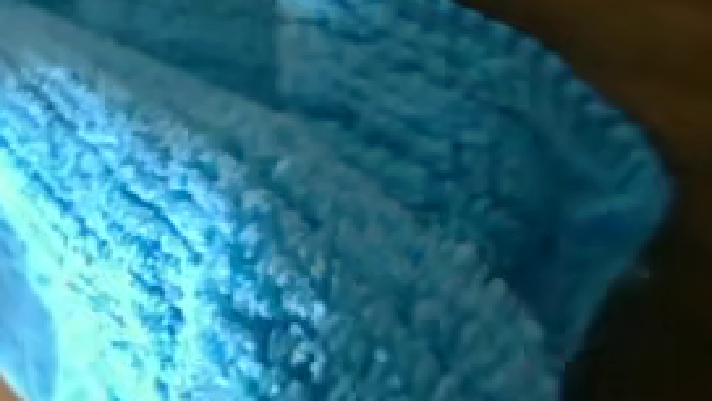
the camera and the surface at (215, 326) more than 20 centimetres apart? no
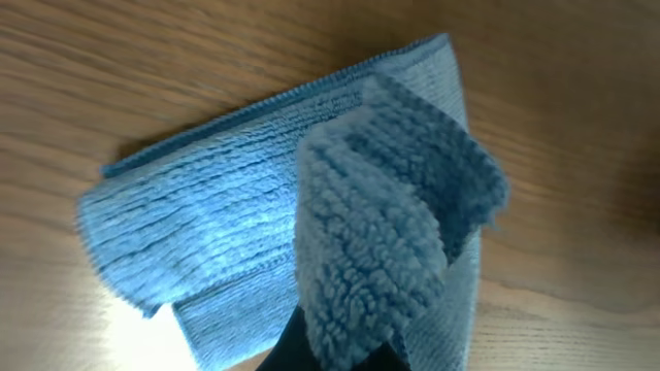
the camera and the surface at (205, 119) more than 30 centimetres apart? no
